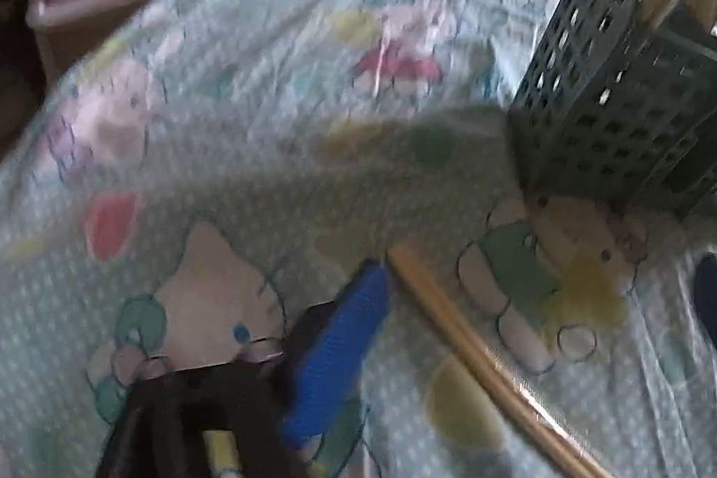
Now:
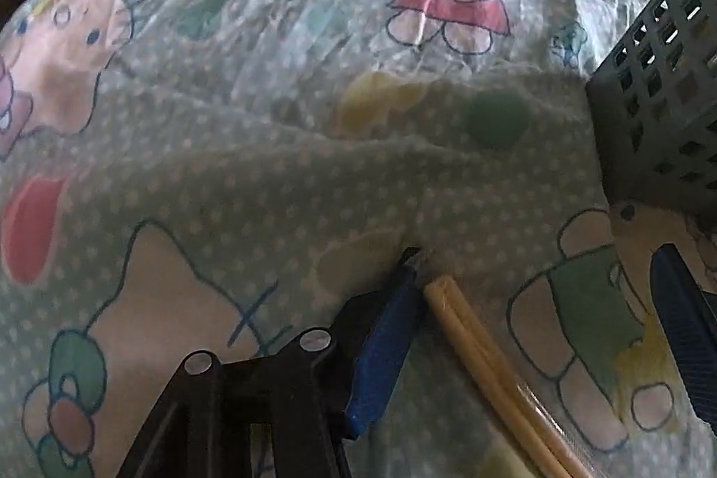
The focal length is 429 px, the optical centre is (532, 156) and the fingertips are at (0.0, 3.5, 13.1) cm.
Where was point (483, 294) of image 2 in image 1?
[437, 263]
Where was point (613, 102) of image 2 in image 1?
[523, 119]
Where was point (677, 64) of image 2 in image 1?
[555, 84]
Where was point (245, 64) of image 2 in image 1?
[256, 117]
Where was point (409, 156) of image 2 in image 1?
[373, 172]
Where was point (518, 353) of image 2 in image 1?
[465, 301]
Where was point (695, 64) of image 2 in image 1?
[563, 80]
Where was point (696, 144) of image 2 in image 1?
[574, 138]
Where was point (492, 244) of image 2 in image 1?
[439, 228]
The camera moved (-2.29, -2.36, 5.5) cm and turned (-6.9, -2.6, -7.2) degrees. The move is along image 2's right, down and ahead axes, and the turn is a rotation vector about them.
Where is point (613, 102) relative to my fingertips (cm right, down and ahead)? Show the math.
In image 1: (523, 119)
Lens distortion: small
Corrected for the turn = (523, 119) rotated by (6.9, 2.6, 7.2) degrees = (551, 67)
Parallax in x = 551 − 613 = -62 px
Pixels from centre = 551 − 532 = 19 px
Depth = (focal length × move right − pixels from centre × move ahead) ÷ parallax = (429 × (-2.29) − 19 × 5.5) ÷ (-62) = (-982.41 − 104.5) ÷ (-62) = -1086.91 ÷ (-62) = 17.5 cm
Right of the camera = (x − centre x) × depth ÷ focal length = (613 − 532) × 17.5 ÷ 429 = 3.3 cm
Down from the camera = (y − centre y) × depth ÷ focal length = (102 − 156) × 17.5 ÷ 429 = -2.2 cm
From the fingertips = (right, down, depth) − fingertips = (3.3, -2.2, 17.5) − (0.0, 3.5, 13.1) = (3.3, -5.7, 4.4) cm
Between the fingers? no
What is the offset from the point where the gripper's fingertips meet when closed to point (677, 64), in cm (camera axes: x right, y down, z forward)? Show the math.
In image 1: (555, 84)
Lens distortion: too large to triangulate
Depth by eye ≈ 13.7 cm
Right of the camera ≈ 4.9 cm
Down from the camera ≈ -3.1 cm
From the fingertips = (right, down, depth) − fingertips = (4.9, -3.1, 13.7) − (0.0, 3.5, 13.1) = (4.9, -6.6, 0.6) cm
Between the fingers? no
